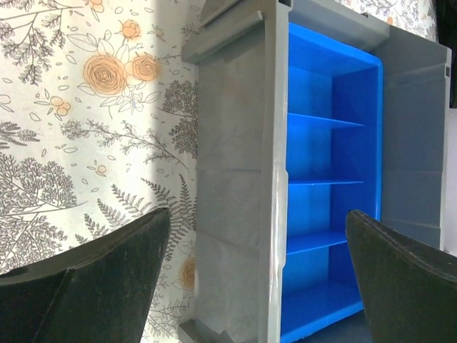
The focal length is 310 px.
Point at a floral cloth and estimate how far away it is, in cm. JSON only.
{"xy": [79, 86], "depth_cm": 28.9}
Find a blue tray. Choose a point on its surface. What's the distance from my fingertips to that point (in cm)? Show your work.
Where the fingertips would meet: pixel (258, 213), depth ≈ 14.9 cm
Blue tray: pixel (335, 74), depth ≈ 47.0 cm
Forward = object depth - fingertip depth = 47.0 - 14.9 = 32.1 cm
Right of the fingertips ≈ 11.4 cm
Down from the fingertips ≈ -17.2 cm
Total distance = √(forward² + right² + down²) = √(32.1² + 11.4² + (-17.2)²) = 38.2 cm
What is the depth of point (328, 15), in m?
0.371
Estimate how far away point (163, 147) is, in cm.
34.0
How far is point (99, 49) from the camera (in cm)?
29.8
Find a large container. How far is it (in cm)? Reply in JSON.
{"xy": [295, 89], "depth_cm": 44.4}
